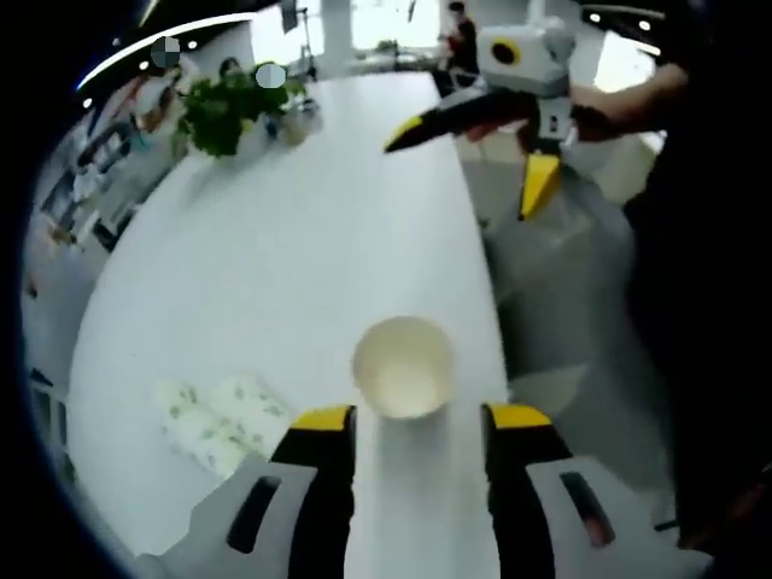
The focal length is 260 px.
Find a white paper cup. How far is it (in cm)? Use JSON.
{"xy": [403, 356], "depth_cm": 16.3}
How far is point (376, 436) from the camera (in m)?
0.22
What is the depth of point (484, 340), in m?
0.28
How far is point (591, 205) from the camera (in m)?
0.22
